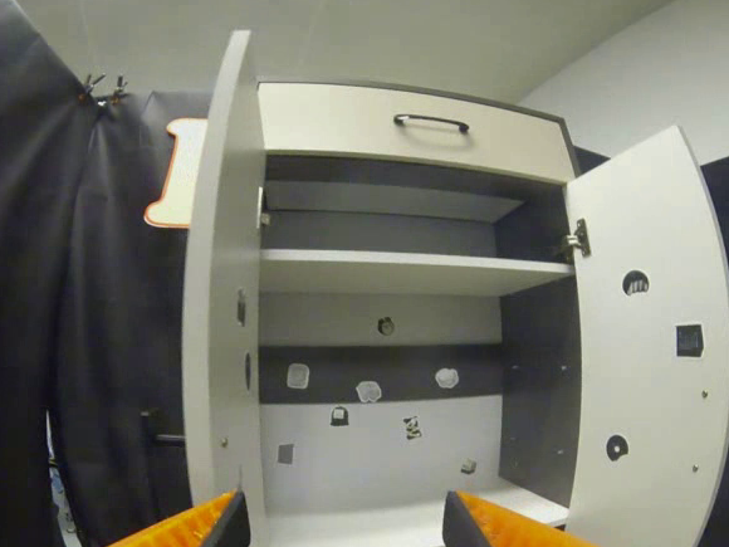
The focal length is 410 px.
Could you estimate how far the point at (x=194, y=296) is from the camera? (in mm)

199 mm

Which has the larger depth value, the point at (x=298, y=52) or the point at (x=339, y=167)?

the point at (x=298, y=52)

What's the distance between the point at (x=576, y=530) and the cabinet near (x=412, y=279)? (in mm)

520 mm

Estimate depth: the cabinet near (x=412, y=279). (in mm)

631 mm

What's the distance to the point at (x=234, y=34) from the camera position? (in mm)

261 mm

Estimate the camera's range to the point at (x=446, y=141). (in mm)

554 mm

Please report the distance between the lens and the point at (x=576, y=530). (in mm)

418 mm

